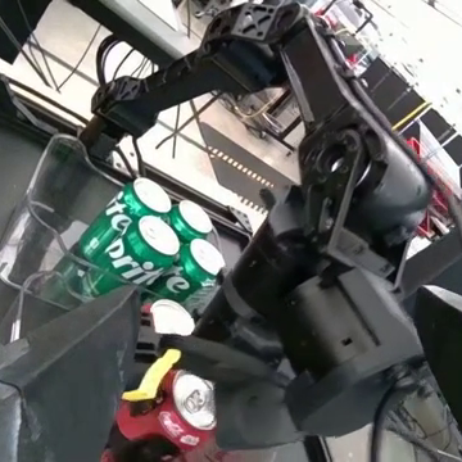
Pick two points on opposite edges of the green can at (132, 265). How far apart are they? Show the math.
Real size ≈ 6.0 cm
Endpoints: (111, 243), (150, 283)
Size in the image = √((150 - 111)² + (283 - 243)²) = 56 px
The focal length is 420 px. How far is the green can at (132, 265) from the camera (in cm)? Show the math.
Distance = focal length · real size / size in the image = 420 · 6.0 / 56 = 45.0 cm
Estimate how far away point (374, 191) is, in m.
0.231
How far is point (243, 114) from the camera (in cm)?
460.6
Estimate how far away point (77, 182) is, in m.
0.633
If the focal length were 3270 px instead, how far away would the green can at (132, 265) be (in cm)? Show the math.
Distance = focal length · real size / size in the image = 3270 · 6.0 / 56 = 350.4 cm
